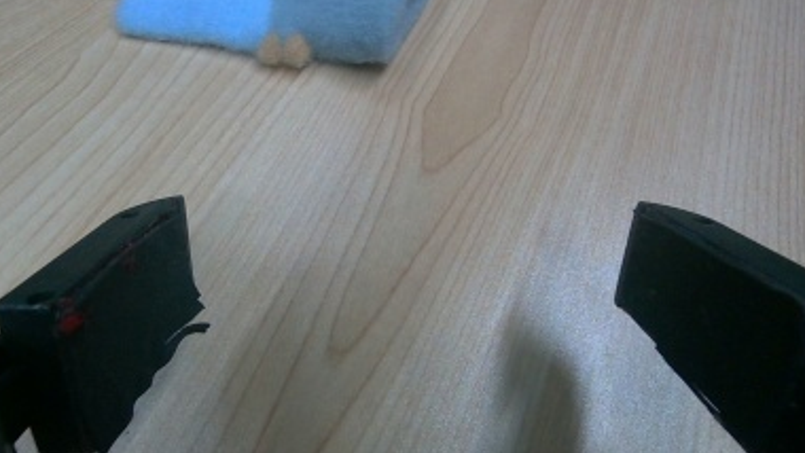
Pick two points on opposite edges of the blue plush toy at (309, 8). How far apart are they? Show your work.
True size ≈ 11.0 cm
Edge pixels: (119, 8), (420, 8)
Apparent size = 420 - 119 = 301 px
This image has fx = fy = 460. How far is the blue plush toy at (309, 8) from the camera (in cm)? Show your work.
Distance from the camera = focal length * true size / apparent size = 460 * 11.0 / 301 = 16.8 cm
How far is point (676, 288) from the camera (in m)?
0.074
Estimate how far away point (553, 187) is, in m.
0.133
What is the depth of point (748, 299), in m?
0.061
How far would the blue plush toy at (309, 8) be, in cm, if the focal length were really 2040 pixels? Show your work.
Distance from the camera = focal length * true size / apparent size = 2040 * 11.0 / 301 = 74.6 cm
